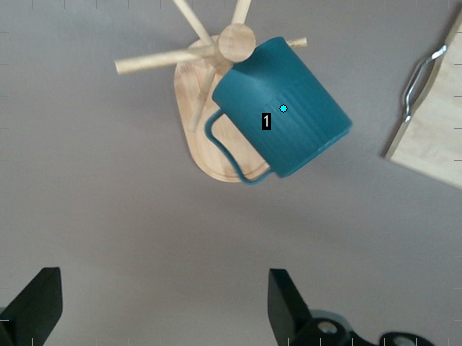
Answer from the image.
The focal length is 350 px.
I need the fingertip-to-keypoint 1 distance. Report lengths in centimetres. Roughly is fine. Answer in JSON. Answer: {"estimate_cm": 17}
